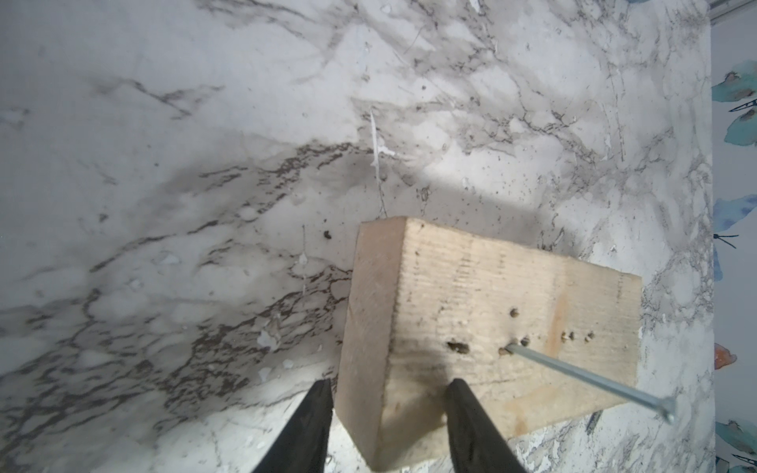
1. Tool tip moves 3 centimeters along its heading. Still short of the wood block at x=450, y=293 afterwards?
No.
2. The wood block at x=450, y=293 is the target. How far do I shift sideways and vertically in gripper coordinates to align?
Move the gripper 2.5 centimeters right and 2.8 centimeters up.
